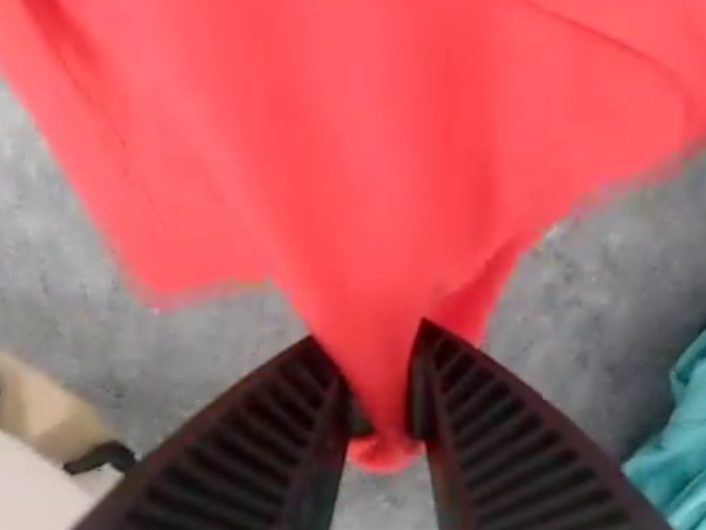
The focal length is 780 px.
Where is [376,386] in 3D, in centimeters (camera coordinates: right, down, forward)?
(0.4, 1.9, 12.7)

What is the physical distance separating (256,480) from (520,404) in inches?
1.43

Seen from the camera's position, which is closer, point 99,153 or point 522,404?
point 522,404

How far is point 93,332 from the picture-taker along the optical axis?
0.253 m

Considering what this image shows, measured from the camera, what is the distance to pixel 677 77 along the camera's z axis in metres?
0.176

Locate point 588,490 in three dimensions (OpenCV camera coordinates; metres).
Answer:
(0.027, 0.026, 0.091)

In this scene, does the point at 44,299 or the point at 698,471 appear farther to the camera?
the point at 44,299

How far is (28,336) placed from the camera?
25.7 centimetres

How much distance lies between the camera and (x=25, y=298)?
250 mm

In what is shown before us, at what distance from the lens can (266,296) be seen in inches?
9.45

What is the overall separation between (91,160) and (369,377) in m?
0.129

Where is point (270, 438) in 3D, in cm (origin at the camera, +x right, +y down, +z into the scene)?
(-1.0, 2.2, 10.4)

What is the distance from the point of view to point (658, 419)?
24.7 cm

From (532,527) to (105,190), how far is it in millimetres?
173

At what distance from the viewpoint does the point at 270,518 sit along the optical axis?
9.2 centimetres

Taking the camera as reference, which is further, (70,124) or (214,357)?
(214,357)

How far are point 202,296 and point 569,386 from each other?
0.116 metres

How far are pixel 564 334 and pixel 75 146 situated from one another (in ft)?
0.490

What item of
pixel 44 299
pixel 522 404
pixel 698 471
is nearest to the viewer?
pixel 522 404

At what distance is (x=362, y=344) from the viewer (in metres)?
0.132

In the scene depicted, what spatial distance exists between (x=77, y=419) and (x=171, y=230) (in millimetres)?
85

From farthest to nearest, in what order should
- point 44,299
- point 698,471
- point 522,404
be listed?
point 44,299
point 698,471
point 522,404

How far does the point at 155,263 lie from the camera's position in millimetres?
237
